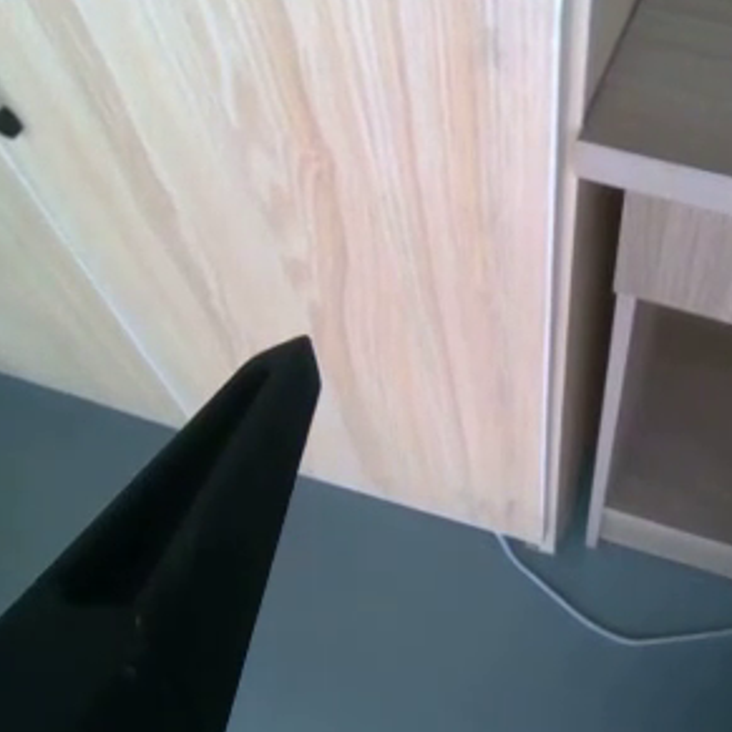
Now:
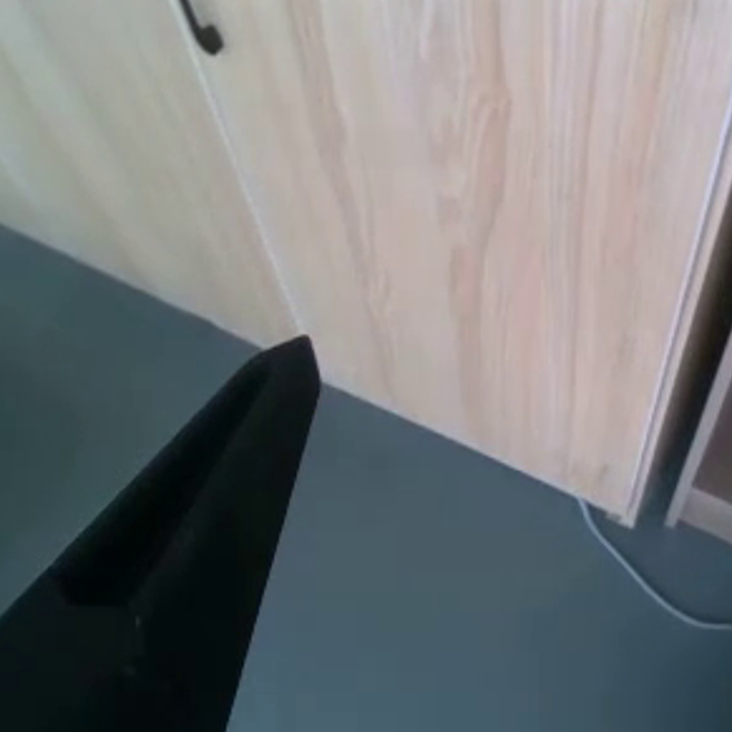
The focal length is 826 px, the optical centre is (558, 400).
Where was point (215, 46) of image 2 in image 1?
[13, 129]
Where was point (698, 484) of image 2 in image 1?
[609, 504]
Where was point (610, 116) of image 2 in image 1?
[435, 169]
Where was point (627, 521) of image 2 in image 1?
[546, 549]
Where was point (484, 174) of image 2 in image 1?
[323, 236]
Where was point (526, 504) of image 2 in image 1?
[441, 546]
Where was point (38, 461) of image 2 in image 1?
out of view
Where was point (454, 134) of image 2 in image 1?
[282, 199]
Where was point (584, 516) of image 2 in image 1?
[503, 549]
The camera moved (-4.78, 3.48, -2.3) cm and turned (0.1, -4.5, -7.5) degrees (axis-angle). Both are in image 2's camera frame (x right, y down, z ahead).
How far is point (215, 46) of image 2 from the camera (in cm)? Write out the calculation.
Same point in image 1: (13, 129)
Lens distortion: too large to triangulate
Depth by eye ≈ 63.7 cm
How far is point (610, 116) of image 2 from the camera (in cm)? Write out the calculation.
Same point in image 1: (435, 169)
Lens distortion: small
With the camera's turn undone = (435, 169) rotated by (-0.1, 4.5, 7.5) degrees = (531, 162)
Disparity in x = 531 - 610 = -79 px
Pixels from centre = 531 - 558 = -27 px
Depth = (focal length * move right - pixels from centre * move ahead) / disparity = (826 * (-4.78) - (-27) * (-2.3)) / (-79) = (-3948.28 - 62.1) / (-79) = -4010.38 / (-79) = 50.8 cm
